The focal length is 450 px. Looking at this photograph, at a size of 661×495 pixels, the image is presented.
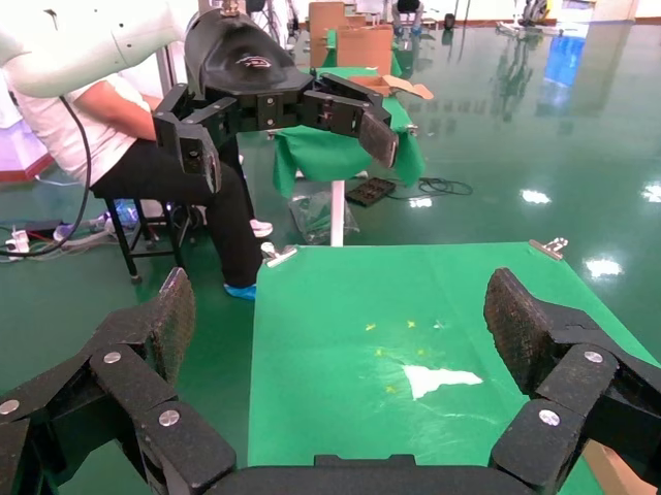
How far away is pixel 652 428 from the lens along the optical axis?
0.303 ft

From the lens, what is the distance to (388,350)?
659mm

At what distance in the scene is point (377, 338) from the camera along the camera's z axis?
0.68 metres

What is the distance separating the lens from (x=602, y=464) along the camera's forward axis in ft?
1.67

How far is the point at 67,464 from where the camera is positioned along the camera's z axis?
0.294 feet

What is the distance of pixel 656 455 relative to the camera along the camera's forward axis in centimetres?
9.4
